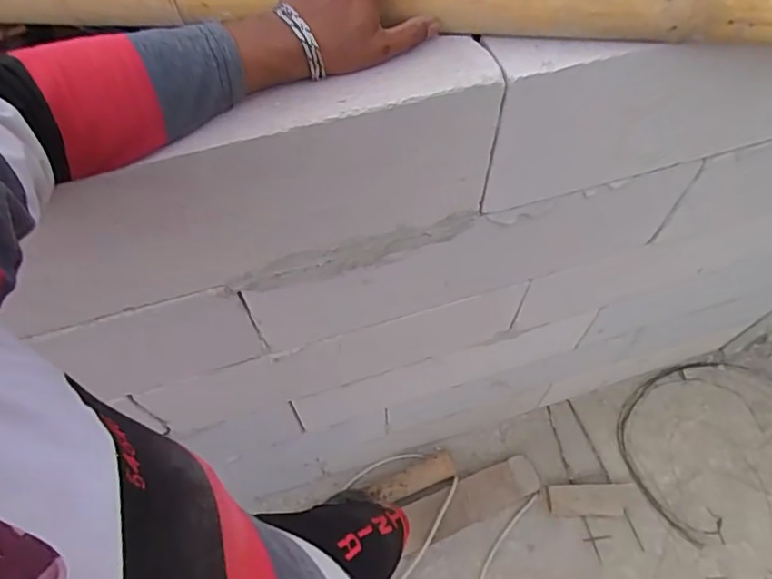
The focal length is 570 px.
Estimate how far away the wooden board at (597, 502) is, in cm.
142.9
